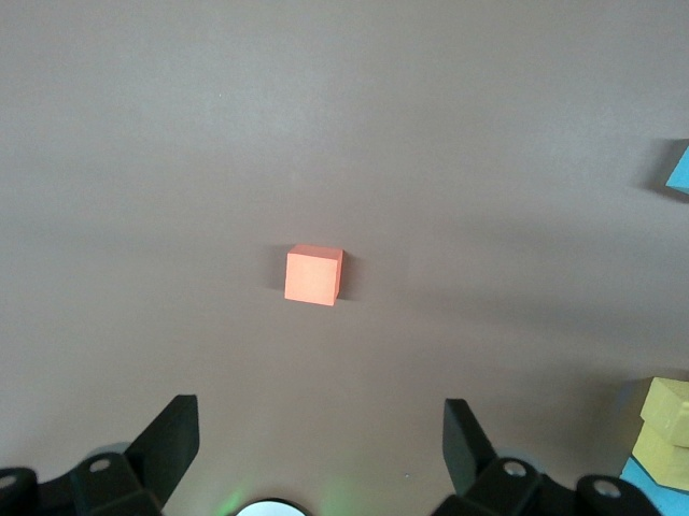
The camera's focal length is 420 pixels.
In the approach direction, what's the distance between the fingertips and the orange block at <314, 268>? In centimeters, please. Looks like 34.9 centimeters.
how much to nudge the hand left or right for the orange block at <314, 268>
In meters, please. Looks like 0.031 meters left.
